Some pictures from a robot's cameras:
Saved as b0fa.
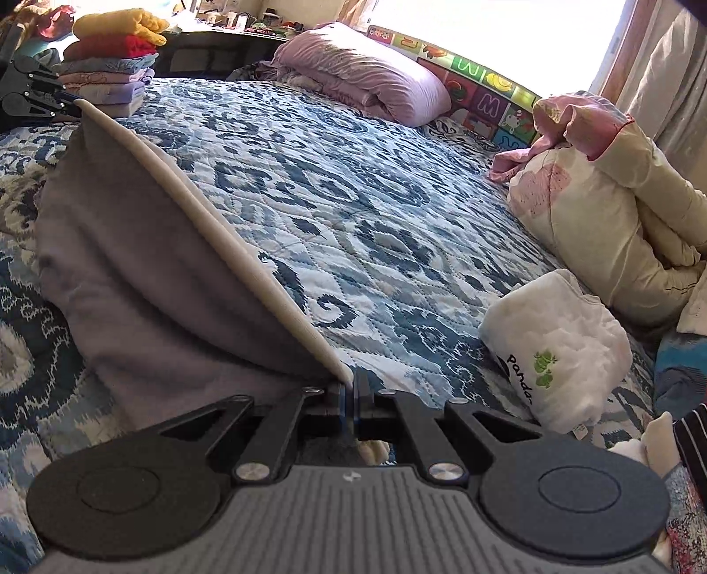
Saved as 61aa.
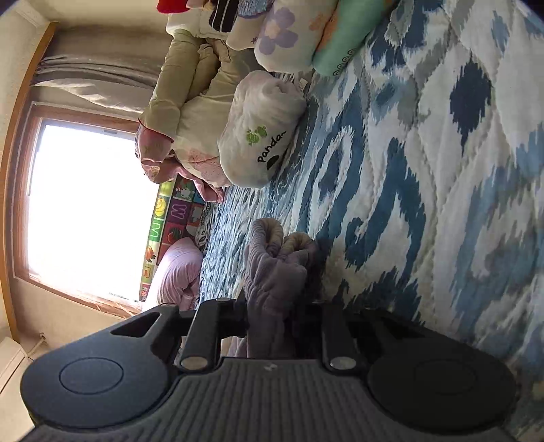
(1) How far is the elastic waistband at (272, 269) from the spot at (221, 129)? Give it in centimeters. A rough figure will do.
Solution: 68 centimetres.
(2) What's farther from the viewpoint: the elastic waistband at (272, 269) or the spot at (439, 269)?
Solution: The elastic waistband at (272, 269).
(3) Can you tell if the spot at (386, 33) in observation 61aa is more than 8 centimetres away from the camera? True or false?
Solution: True.
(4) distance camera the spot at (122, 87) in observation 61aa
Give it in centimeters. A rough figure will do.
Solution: 131 centimetres.
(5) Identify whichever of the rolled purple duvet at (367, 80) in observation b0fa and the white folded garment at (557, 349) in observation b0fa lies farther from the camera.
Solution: The rolled purple duvet.
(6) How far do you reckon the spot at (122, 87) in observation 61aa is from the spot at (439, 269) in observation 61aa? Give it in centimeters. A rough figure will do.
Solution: 189 centimetres.
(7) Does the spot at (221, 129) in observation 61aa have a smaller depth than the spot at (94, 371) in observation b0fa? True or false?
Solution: False.
